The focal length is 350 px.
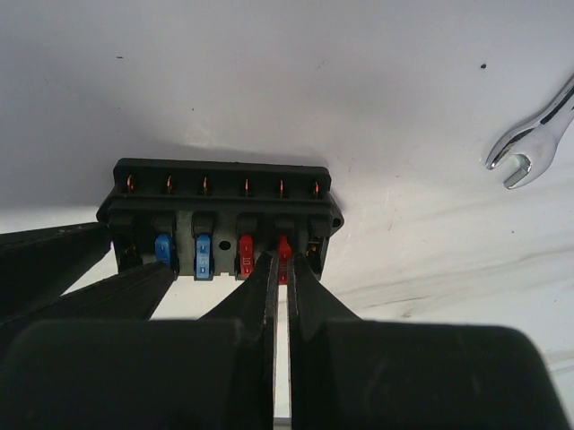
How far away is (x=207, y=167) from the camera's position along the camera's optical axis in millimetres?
150

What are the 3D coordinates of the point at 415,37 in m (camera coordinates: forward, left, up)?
(0.139, -0.050, 0.072)

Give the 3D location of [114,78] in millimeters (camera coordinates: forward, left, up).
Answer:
(134, 67, 53)

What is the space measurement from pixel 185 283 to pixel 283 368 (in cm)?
10.1

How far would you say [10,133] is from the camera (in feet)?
0.461

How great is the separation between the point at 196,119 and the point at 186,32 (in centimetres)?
3.3

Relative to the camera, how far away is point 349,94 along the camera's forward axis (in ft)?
0.487

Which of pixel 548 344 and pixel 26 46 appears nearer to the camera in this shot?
pixel 26 46

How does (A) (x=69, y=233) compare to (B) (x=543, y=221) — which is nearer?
(A) (x=69, y=233)

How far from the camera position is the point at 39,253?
0.124 meters

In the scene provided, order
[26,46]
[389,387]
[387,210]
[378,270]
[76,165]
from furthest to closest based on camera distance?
[378,270]
[387,210]
[76,165]
[26,46]
[389,387]

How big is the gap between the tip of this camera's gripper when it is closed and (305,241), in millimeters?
15

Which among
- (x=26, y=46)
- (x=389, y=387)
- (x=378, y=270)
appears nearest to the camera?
(x=389, y=387)

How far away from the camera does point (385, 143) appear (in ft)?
0.535

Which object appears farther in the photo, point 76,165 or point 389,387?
point 76,165

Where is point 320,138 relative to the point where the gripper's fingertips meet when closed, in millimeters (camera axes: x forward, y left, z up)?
(9, -20, 53)

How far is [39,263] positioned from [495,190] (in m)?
0.210

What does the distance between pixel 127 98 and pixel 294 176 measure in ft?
0.244

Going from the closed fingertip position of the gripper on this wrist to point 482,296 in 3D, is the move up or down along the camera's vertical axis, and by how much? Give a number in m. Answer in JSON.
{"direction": "down", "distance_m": 0.035}

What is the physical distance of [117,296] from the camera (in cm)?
11.6

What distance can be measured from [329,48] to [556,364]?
12.58 inches

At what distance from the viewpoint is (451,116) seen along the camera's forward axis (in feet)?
0.524

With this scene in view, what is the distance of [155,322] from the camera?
0.109ft

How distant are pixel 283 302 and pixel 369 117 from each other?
0.321 feet

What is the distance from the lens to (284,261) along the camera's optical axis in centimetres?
13.4

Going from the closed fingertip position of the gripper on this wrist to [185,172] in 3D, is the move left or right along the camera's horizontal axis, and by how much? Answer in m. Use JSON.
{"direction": "left", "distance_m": 0.038}

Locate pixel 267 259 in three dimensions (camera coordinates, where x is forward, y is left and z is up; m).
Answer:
(0.129, 0.008, -0.015)
